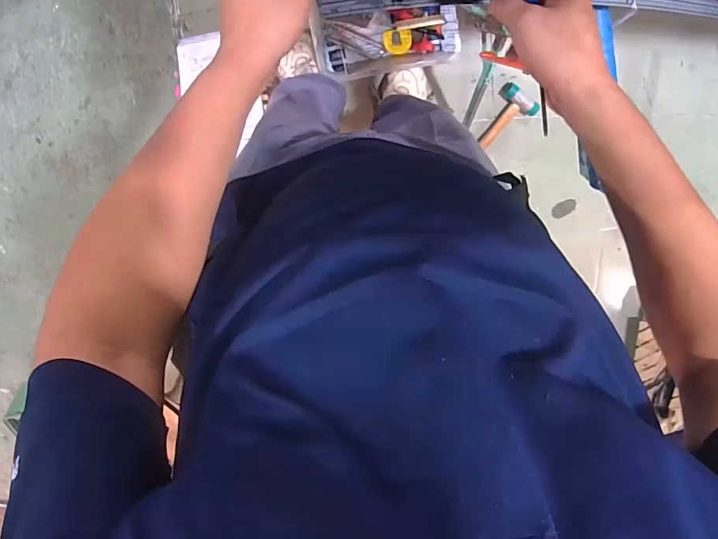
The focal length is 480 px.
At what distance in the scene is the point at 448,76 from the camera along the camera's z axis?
1209 millimetres

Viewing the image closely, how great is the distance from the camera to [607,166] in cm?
31.1

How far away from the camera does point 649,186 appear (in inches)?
11.26

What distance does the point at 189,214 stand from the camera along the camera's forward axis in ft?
1.009

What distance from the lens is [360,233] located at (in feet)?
0.801

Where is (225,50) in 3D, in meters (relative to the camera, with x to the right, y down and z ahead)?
(-0.101, -0.159, 0.319)

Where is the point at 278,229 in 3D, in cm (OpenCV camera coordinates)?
(-4.9, -2.4, 28.9)

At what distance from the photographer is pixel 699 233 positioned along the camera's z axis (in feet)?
0.886

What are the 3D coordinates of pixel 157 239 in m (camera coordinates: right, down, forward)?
(-0.130, -0.020, 0.291)

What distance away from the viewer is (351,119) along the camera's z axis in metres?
1.219

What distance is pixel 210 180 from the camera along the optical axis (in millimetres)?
321

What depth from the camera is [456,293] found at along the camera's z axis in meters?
0.218
